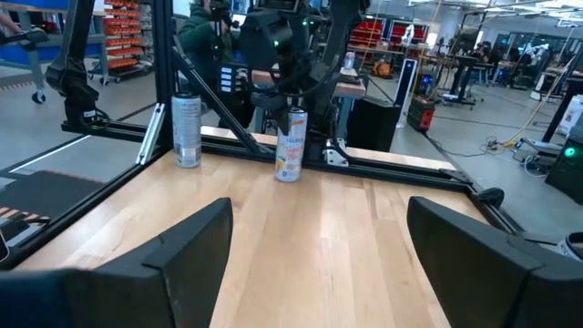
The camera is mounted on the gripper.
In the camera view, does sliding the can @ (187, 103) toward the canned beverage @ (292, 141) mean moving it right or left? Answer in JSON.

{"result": "right"}

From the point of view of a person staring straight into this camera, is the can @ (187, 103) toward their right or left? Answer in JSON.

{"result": "right"}

